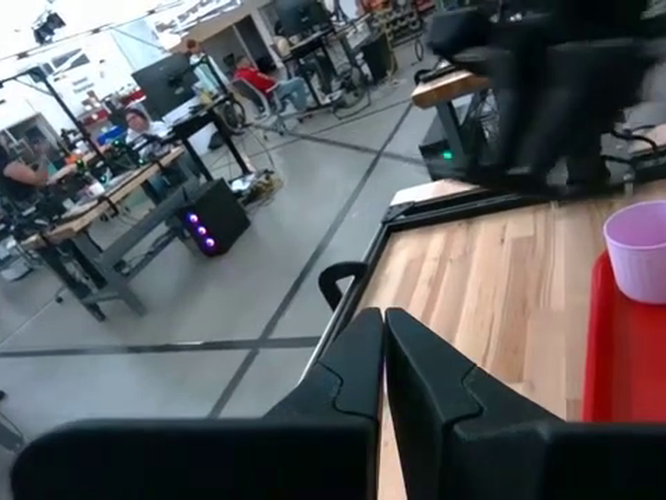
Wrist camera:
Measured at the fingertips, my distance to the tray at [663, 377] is 0.45 m.
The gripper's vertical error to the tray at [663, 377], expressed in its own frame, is 0.20 m down.
